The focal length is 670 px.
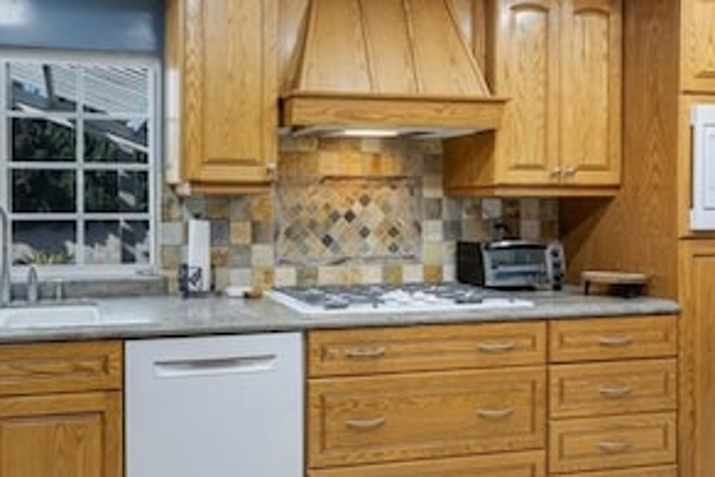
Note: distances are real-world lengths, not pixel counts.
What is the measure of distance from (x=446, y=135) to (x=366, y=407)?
1307 millimetres

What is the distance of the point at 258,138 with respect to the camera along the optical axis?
2520mm

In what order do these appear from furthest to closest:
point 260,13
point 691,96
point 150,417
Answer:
point 691,96 > point 260,13 > point 150,417

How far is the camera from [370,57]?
274 cm

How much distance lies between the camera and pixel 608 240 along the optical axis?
3365 millimetres

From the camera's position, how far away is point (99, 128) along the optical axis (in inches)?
107

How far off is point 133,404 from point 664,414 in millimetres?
2103

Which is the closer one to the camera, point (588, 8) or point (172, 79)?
point (172, 79)

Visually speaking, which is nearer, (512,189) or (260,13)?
(260,13)

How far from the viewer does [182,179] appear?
99.1 inches

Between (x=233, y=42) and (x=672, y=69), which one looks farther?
(x=672, y=69)

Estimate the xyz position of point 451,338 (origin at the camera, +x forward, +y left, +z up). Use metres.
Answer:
(2.59, -0.30, -0.36)

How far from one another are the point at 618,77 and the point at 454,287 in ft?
3.76

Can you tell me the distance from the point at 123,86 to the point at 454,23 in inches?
56.3

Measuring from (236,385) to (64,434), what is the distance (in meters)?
0.58

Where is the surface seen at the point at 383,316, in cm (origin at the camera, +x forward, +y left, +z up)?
(246, -6, -27)

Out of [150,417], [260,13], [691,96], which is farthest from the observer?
[691,96]

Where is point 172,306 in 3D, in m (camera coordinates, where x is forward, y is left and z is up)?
(2.48, 0.71, -0.26)

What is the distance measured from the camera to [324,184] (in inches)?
120

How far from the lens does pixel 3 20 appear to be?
2.41 metres

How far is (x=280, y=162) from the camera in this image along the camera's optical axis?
9.65 ft

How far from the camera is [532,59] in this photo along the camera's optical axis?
3.05m

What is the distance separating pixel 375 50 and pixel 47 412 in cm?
185
